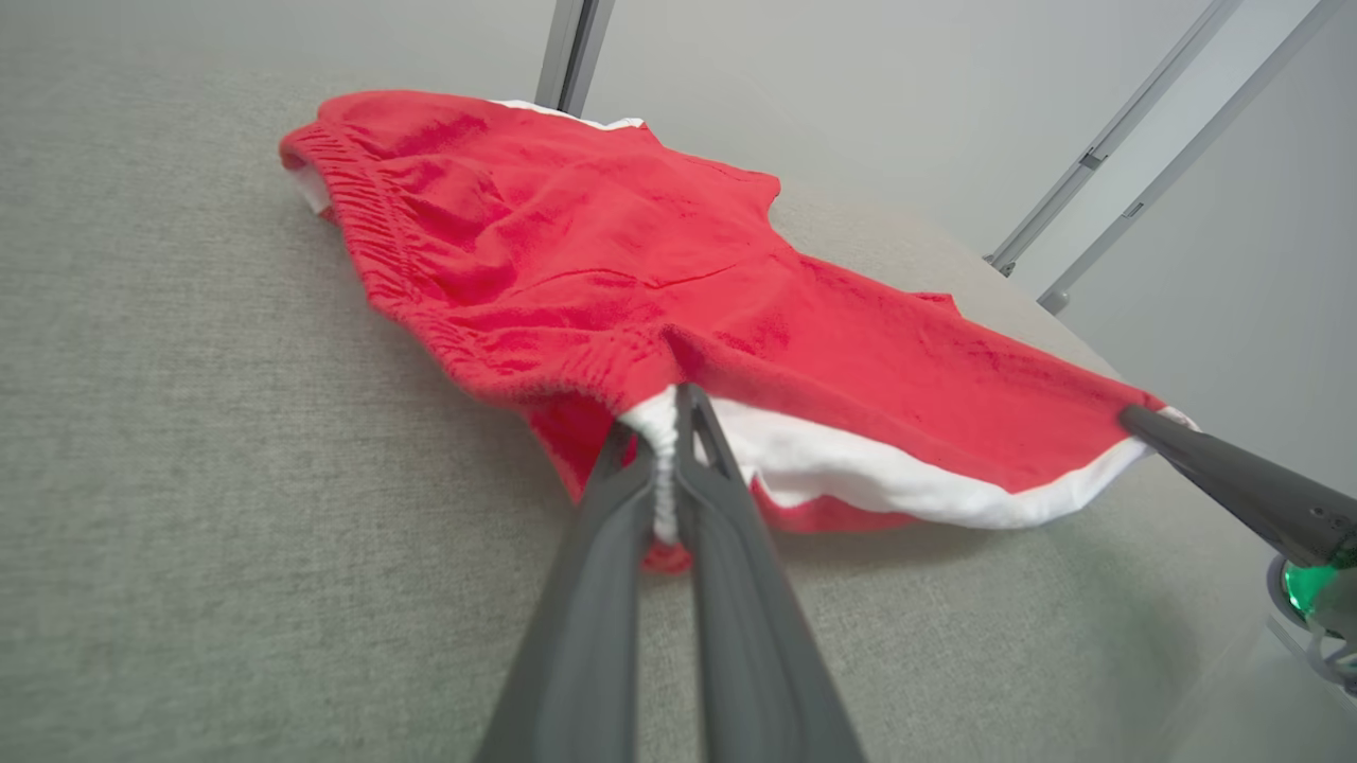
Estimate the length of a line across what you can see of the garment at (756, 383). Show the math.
True span ~ 29.1 cm
Opposite edges: (302, 127), (1013, 528)
Apparent span = sqrt((1013 - 302)**2 + (528 - 127)**2) = 816 px
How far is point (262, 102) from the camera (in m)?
0.236
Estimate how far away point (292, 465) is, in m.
0.130
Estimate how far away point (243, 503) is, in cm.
12.1
